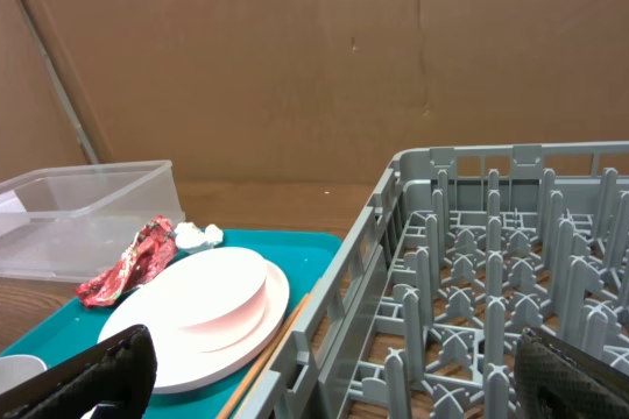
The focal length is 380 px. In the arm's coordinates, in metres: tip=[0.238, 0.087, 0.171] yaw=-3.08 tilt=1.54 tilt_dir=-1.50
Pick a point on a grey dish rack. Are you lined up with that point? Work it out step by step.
Grey dish rack: at (523, 268)
Going straight down, the gripper lands: below the image
Gap right in the image ≈ 0.152 m
Gap up in the image ≈ 0.217 m
Image right, in the arm's axes = (cos(yaw), sin(yaw)) = (cos(-3.08), sin(-3.08)) = (-0.998, -0.062)
Image up, in the arm's axes = (-sin(yaw), cos(yaw)) = (0.062, -0.998)
Move = gap right × image right + gap up × image up = 0.152 × (-0.998, -0.062) + 0.217 × (0.062, -0.998) = (-0.138, -0.226) m
Target = tip + move = (0.238, 0.087) + (-0.138, -0.226) = (0.100, -0.139) m
Length of the move = √((-0.138)² + (-0.226)²) = 0.265 m
Lined up (within 0.02 m)? 0.265 ≥ 0.02, so no
